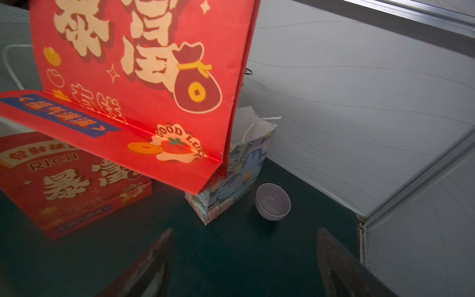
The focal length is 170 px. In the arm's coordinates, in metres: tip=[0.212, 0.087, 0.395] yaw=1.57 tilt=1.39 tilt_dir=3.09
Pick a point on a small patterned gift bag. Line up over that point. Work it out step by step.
Small patterned gift bag: pixel (231, 180)
Going straight down, the gripper lands: below the picture
Gap right in the picture: about 0.027 m
Gap up in the picture: about 0.254 m
Picture right, in the arm's axes = (cos(yaw), sin(yaw)) = (cos(1.57), sin(1.57)) = (0.001, 1.000)
Picture up, in the arm's axes = (-sin(yaw), cos(yaw)) = (-1.000, 0.001)
Move = gap right * picture right + gap up * picture up = 0.027 * (0.001, 1.000) + 0.254 * (-1.000, 0.001) = (-0.254, 0.027) m
Goal = tip + move = (0.212, 0.087) + (-0.254, 0.027) = (-0.042, 0.114) m
Distance to move = sqrt((-0.254)^2 + 0.027^2) = 0.255 m
Already lined up (within 0.02 m)? 0.255 >= 0.02, so no
